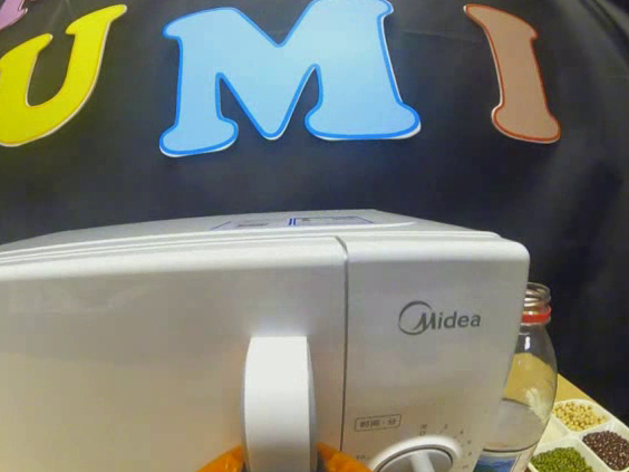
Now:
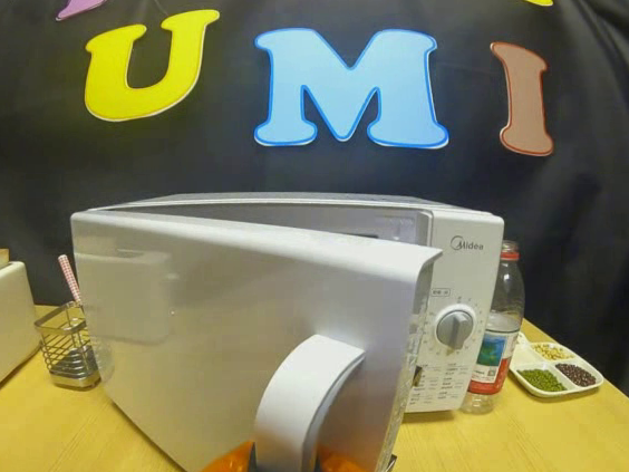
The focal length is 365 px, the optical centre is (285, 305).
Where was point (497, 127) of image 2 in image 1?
[487, 107]
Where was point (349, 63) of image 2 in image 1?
[278, 39]
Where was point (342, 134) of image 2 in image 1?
[272, 130]
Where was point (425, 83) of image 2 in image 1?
[381, 53]
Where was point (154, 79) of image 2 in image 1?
[52, 92]
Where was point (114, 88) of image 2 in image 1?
[15, 108]
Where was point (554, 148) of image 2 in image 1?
[562, 133]
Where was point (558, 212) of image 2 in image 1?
[574, 215]
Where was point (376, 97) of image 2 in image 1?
[315, 77]
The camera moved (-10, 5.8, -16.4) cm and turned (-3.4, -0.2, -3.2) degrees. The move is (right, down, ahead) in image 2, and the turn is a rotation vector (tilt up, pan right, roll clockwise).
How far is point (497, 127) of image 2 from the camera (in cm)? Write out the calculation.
In image 1: (487, 107)
Lens distortion: too large to triangulate
Depth by eye ≈ 52.7 cm
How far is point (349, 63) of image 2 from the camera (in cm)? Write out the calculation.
In image 1: (278, 39)
Lens distortion: too large to triangulate
Depth by eye ≈ 51.7 cm
